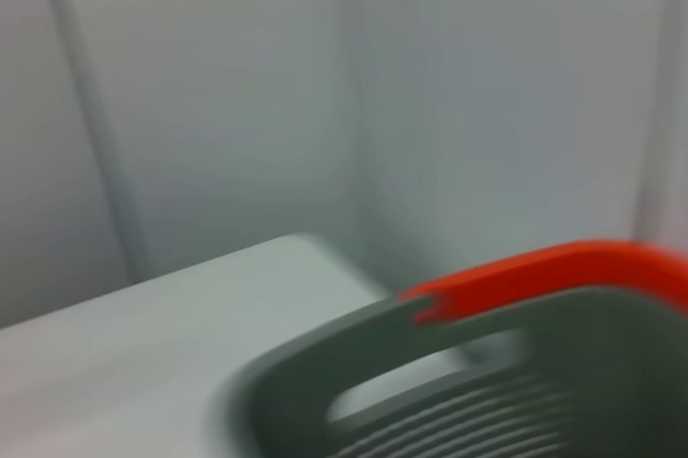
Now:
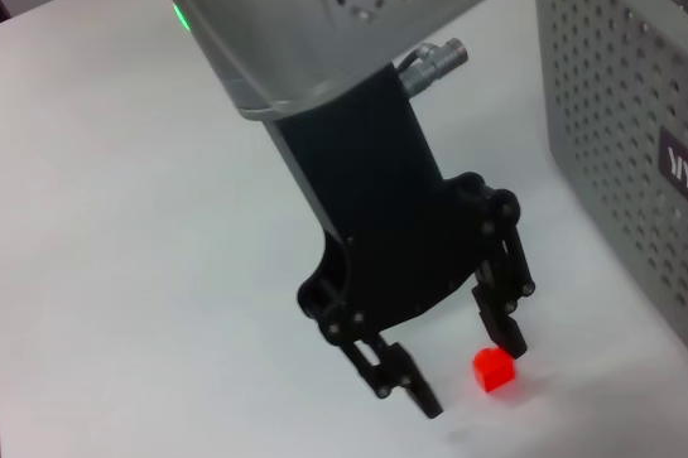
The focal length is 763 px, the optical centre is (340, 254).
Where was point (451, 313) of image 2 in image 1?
out of view
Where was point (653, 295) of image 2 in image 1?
out of view
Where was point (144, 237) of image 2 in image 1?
out of view
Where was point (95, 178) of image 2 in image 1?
out of view
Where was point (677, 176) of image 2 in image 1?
out of view
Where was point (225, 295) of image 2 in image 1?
out of view
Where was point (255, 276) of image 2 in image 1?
out of view
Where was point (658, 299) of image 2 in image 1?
out of view
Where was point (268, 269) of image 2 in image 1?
out of view
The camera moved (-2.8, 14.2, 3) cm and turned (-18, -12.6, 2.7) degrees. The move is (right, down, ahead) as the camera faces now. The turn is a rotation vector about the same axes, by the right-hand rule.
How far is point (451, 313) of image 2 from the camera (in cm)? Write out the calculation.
In image 1: out of view, so can't triangulate
Depth by eye ≈ 37.8 cm
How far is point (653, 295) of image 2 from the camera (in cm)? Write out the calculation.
In image 1: out of view, so can't triangulate
Depth by eye ≈ 33.9 cm
